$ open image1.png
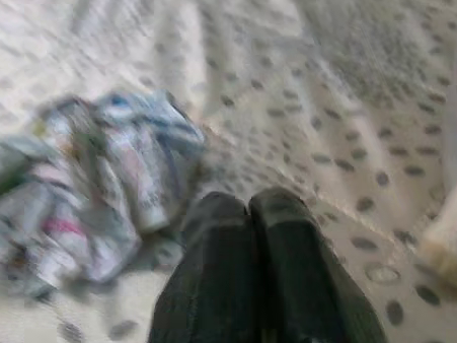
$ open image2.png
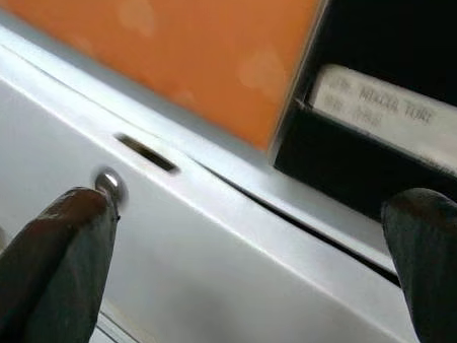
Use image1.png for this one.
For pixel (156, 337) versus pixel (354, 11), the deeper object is pixel (354, 11).
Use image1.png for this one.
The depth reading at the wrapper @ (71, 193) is 14 cm.
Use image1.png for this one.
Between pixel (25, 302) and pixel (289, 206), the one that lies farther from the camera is pixel (25, 302).
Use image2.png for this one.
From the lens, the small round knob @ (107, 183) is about 20 cm away.
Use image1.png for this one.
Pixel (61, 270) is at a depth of 14 cm.
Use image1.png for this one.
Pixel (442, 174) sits 17 cm from the camera.
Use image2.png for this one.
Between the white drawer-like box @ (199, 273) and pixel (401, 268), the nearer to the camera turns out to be pixel (401, 268).
